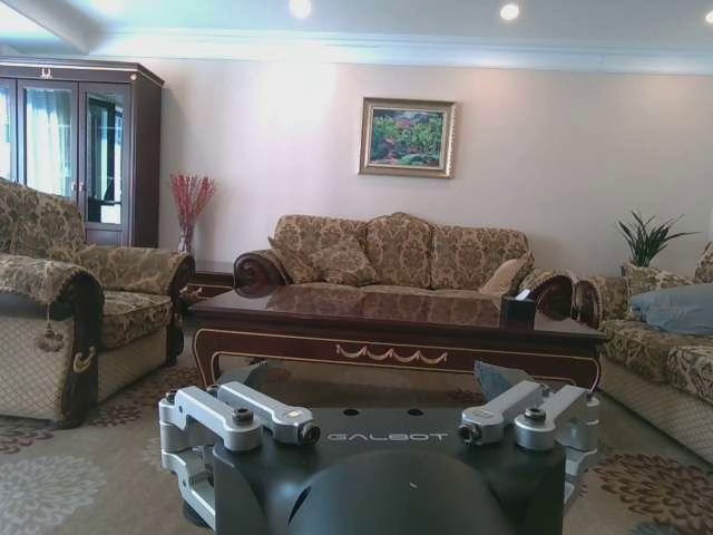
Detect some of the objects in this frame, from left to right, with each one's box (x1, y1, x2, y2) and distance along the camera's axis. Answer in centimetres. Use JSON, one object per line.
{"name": "patterned sofa", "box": [0, 178, 194, 427], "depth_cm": 172.2}
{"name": "dark wooden cabinet", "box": [0, 58, 163, 246], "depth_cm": 354.3}
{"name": "beige patterned cushion", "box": [101, 291, 172, 349], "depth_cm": 196.6}
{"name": "red branch decoration", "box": [170, 173, 216, 228], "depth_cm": 380.3}
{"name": "patterned sofa", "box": [234, 213, 574, 317], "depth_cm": 351.7}
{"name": "beige patterned cushion", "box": [268, 237, 320, 284], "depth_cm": 314.1}
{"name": "beige patterned cushion", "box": [274, 215, 365, 259], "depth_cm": 355.8}
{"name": "beige patterned cushion", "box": [310, 236, 379, 286], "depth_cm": 334.0}
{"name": "framed painting", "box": [359, 98, 456, 178], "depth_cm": 374.7}
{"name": "beige patterned cushion", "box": [367, 213, 432, 289], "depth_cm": 352.9}
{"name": "beige patterned cushion", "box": [431, 225, 529, 290], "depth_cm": 346.0}
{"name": "beige patterned cushion", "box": [479, 253, 534, 296], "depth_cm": 307.7}
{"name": "black tissue box", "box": [500, 296, 536, 329], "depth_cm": 191.6}
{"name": "patterned sofa", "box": [575, 244, 713, 463], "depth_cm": 190.9}
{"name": "beige patterned cushion", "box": [599, 320, 713, 382], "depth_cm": 205.5}
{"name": "green potted plant", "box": [618, 211, 695, 268], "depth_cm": 344.5}
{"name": "beige patterned cushion", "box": [623, 264, 693, 296], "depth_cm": 243.7}
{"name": "blue pillow", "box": [631, 283, 713, 335], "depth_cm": 208.2}
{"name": "beige patterned cushion", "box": [695, 242, 713, 283], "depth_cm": 250.8}

